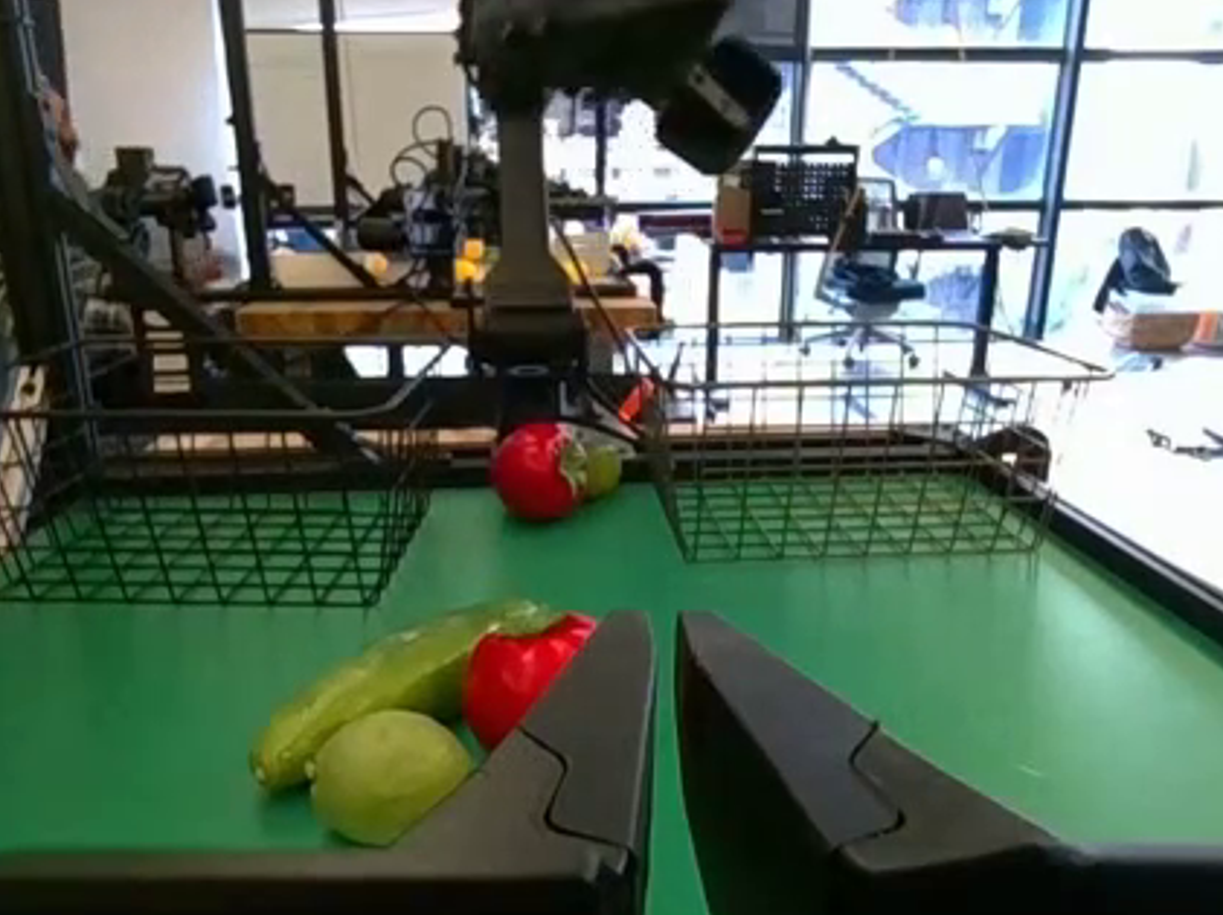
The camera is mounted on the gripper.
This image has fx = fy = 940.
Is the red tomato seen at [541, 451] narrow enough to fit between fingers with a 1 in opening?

no

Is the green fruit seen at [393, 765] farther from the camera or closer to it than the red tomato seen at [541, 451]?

closer

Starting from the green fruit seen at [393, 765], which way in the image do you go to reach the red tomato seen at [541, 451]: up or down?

up

